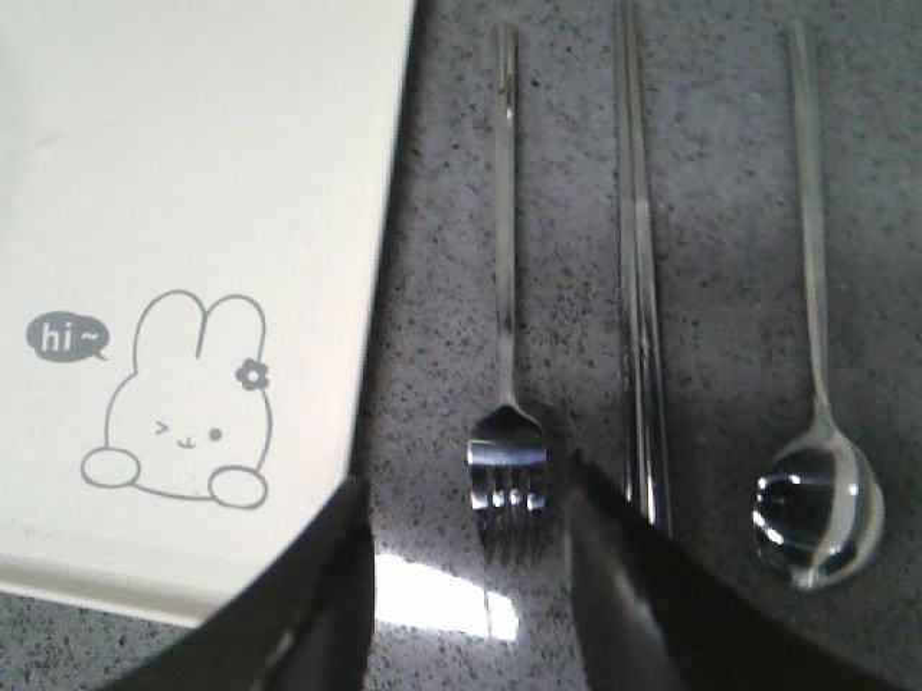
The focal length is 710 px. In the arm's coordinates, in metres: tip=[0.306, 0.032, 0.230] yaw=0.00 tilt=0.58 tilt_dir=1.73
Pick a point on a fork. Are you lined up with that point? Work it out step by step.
Fork: pixel (507, 449)
Where the gripper would land: (509, 504)
Offset right in the picture ≈ 0.001 m
Offset up in the picture ≈ 0.016 m
Picture right, in the arm's axes = (cos(yaw), sin(yaw)) = (cos(0.00), sin(0.00)) = (1.000, 0.000)
Picture up, in the arm's axes = (-sin(yaw), cos(yaw)) = (0.000, 1.000)
Move = offset right × picture right + offset up × picture up = 0.001 × (1.000, 0.000) + 0.016 × (0.000, 1.000) = (0.001, 0.016) m
Target = tip + move = (0.306, 0.032) + (0.001, 0.016) = (0.307, 0.048) m
Length of the move = √(0.001² + 0.016²) = 0.016 m
Lined up (within 0.02 m)? 0.016 < 0.02, so yes
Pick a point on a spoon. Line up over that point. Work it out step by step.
Spoon: pixel (817, 517)
Where the gripper would land: (509, 504)
Offset right in the picture ≈ 0.091 m
Offset up in the picture ≈ -0.006 m
Picture right, in the arm's axes = (cos(yaw), sin(yaw)) = (cos(0.00), sin(0.00)) = (1.000, 0.000)
Picture up, in the arm's axes = (-sin(yaw), cos(yaw)) = (0.000, 1.000)
Move = offset right × picture right + offset up × picture up = 0.091 × (1.000, 0.000) + (-0.006) × (0.000, 1.000) = (0.091, -0.006) m
Target = tip + move = (0.306, 0.032) + (0.091, -0.006) = (0.397, 0.026) m
Length of the move = √(0.091² + (-0.006)²) = 0.091 m
Lined up before moving (within 0.02 m)? 0.091 ≥ 0.02, so no
